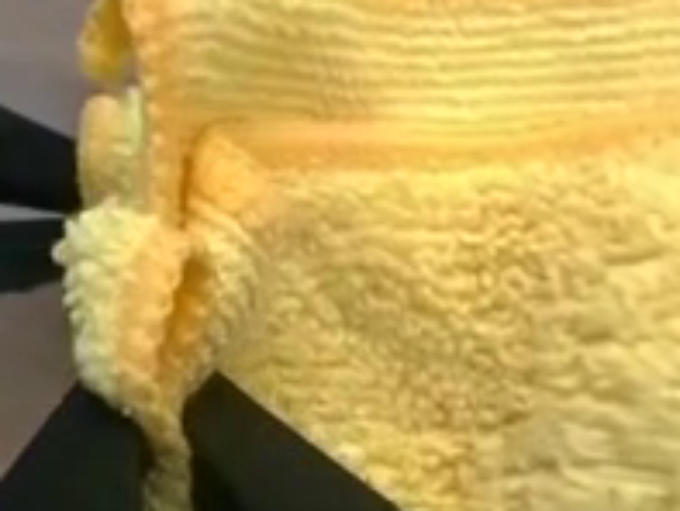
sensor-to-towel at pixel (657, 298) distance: 14.2 cm
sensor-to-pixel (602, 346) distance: 14.3 cm
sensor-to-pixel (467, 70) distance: 14.9 cm
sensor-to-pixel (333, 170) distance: 14.7 cm
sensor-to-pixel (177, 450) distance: 8.9 cm
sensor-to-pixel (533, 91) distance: 14.9 cm
